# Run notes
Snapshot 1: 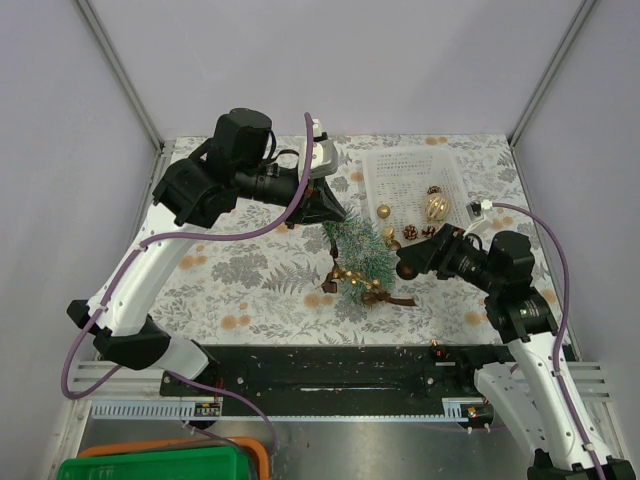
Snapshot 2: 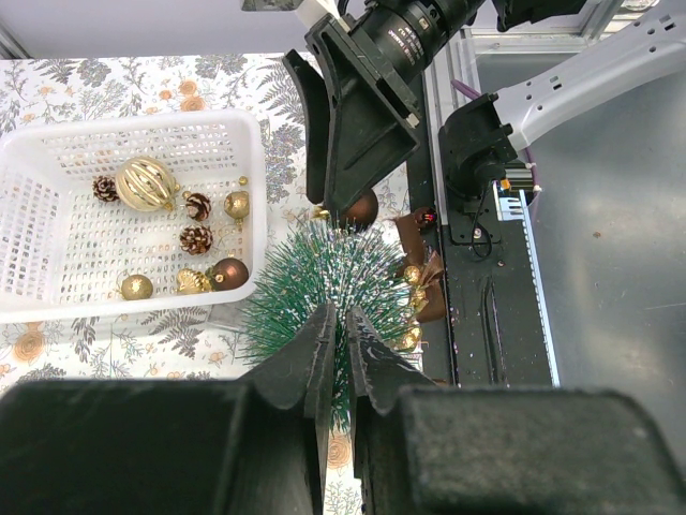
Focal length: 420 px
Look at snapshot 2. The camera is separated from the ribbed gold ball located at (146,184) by 55.7 centimeters.
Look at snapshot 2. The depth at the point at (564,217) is 60.8 centimeters.
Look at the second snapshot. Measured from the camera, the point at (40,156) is 56.8 centimeters away.
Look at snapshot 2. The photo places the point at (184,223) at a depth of 61.1 centimeters.
